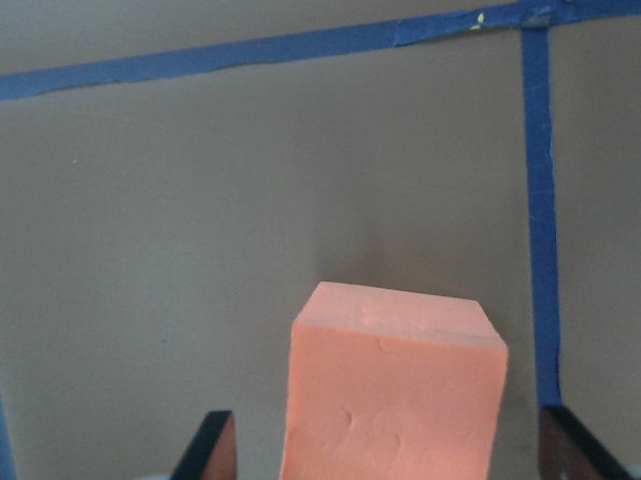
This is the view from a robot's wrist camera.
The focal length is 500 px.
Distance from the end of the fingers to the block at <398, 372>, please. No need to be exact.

Approx. 3 cm.

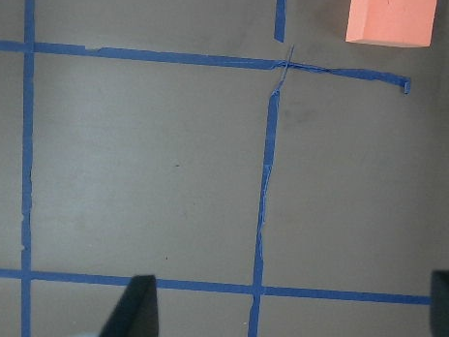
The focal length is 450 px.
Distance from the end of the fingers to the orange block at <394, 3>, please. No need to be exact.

Approx. 29 cm.

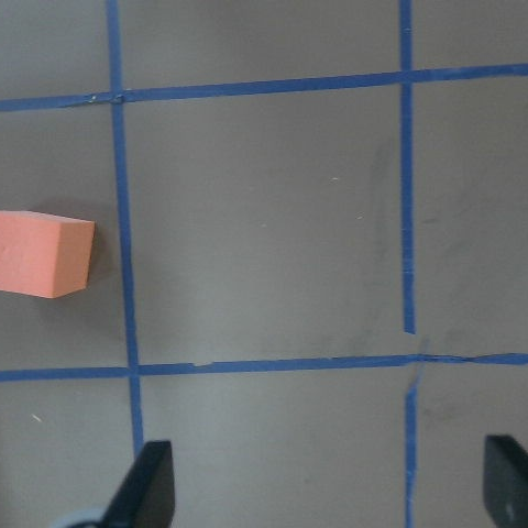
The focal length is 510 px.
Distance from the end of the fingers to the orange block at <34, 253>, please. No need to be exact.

Approx. 31 cm.

